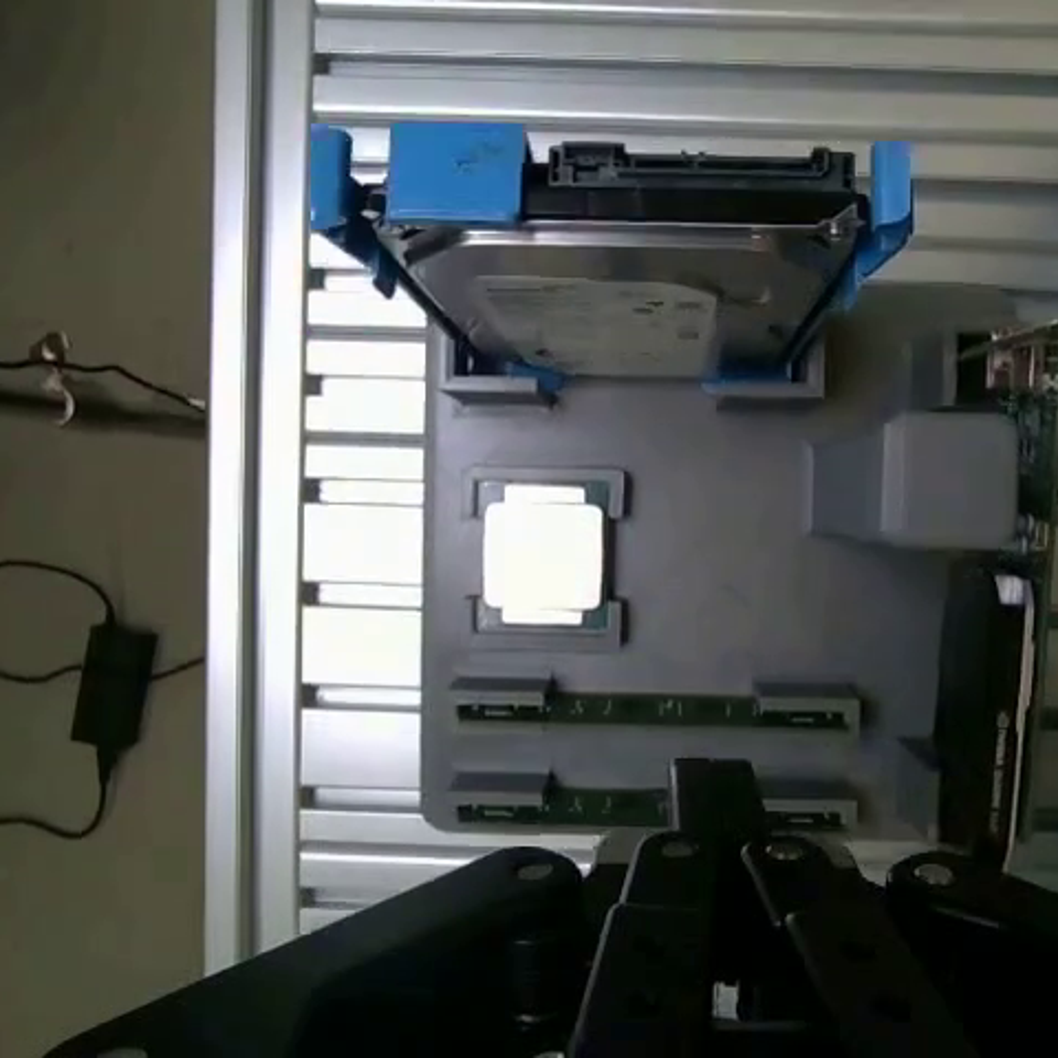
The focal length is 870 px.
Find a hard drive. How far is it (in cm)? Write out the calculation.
Pixel: (598, 258)
Opposite edges: (336, 242), (875, 269)
Apparent size = √((875 - 336)² + (269 - 242)²) = 540 px
Physical size ≈ 11.4 cm
Depth = focal length × physical size / apparent size = 870 × 11.4 / 540 = 18.4 cm
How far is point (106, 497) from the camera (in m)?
1.18
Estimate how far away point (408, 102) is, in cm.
32.7
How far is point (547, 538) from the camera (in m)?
0.31
